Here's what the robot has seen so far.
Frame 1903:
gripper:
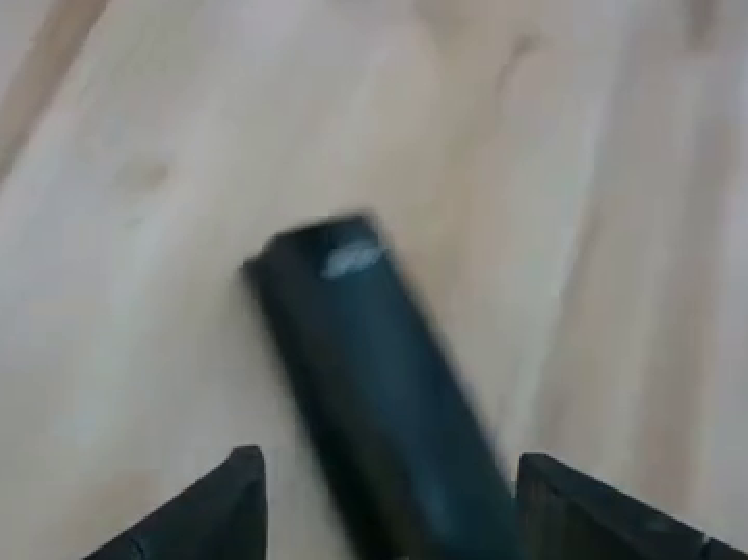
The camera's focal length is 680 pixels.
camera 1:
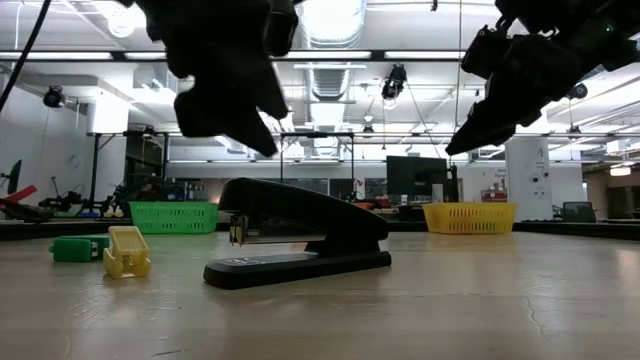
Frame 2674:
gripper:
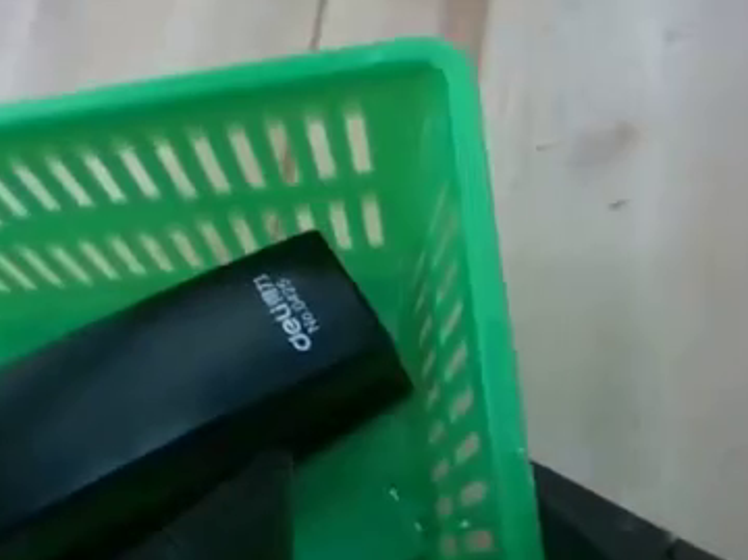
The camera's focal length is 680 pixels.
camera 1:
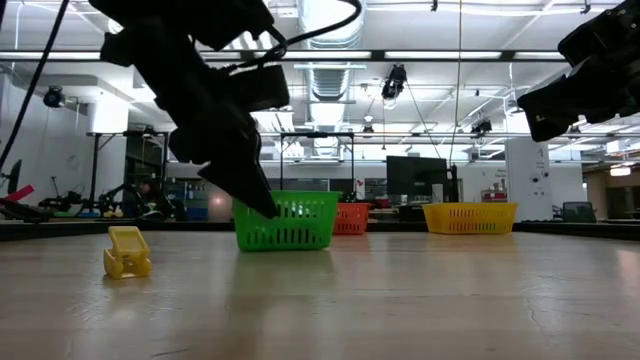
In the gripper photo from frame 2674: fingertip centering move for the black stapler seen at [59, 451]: left: 5.4 cm / up: 0.6 cm
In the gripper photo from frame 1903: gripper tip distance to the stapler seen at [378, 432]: 4.5 cm
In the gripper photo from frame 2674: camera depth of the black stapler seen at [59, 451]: 10.7 cm
